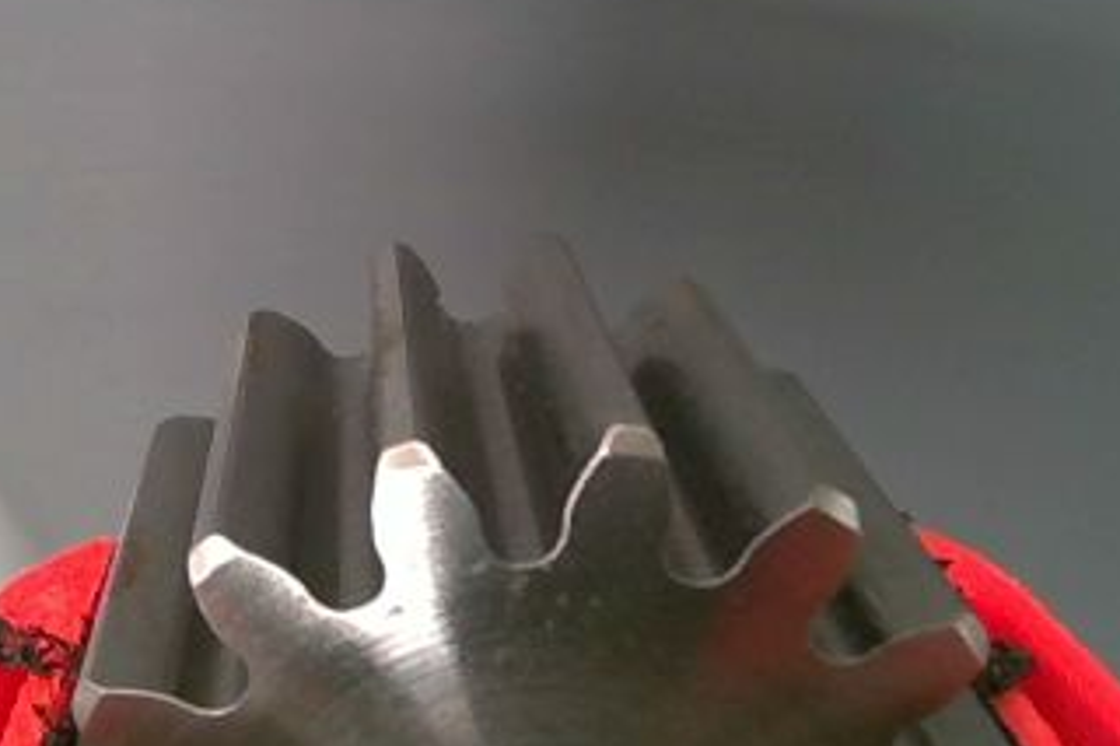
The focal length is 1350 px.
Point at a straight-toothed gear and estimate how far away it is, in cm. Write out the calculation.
Position in the image: (537, 719)
Opposite edges: (89, 656), (981, 656)
Span in the image = 981 - 89 = 892 px
True span ≈ 4.5 cm
Depth = focal length * true span / span in the image = 1350 * 4.5 / 892 = 6.8 cm
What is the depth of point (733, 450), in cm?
7.1
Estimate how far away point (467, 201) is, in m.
0.222
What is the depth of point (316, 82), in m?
0.211
